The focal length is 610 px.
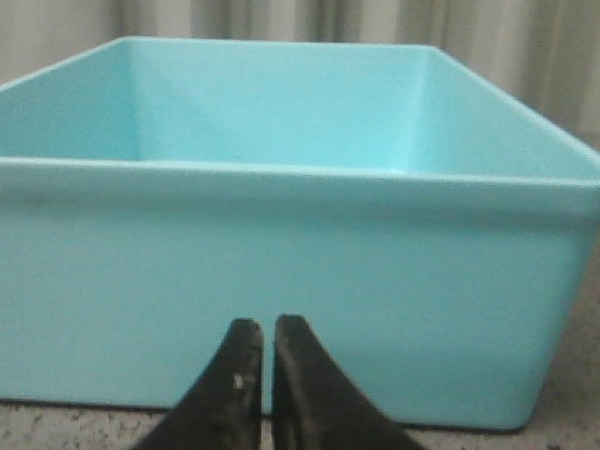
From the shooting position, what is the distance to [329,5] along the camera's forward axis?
63.3 centimetres

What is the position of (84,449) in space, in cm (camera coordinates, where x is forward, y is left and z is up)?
(22.1, 7.8, -8.1)

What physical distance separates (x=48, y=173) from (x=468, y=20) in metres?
0.55

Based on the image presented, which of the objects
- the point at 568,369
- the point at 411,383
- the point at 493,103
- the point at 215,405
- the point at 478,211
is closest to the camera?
the point at 215,405

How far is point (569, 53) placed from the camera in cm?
65.7

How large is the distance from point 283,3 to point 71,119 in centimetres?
31.9

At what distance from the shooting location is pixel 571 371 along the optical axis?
0.28 metres

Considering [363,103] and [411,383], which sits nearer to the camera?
[411,383]

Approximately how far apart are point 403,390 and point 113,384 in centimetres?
10.7

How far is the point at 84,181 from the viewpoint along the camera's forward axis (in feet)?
0.62

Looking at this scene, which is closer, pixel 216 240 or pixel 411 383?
pixel 216 240

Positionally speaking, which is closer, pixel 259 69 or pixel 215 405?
pixel 215 405

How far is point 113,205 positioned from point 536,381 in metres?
0.16

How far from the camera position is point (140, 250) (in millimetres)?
200

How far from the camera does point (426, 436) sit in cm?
23.5

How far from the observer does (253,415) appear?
0.08 metres

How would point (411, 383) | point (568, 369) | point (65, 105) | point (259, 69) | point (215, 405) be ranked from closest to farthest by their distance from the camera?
point (215, 405) < point (411, 383) < point (568, 369) < point (65, 105) < point (259, 69)

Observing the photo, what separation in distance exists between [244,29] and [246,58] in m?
0.19

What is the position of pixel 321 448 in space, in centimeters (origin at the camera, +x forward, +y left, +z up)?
(6.8, -0.2, -2.4)

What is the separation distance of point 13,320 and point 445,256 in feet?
0.49

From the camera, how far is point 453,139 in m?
0.38

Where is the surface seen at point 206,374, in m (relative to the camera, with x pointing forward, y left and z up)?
(0.088, 0.013, -0.021)

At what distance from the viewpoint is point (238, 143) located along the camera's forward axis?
1.641 ft
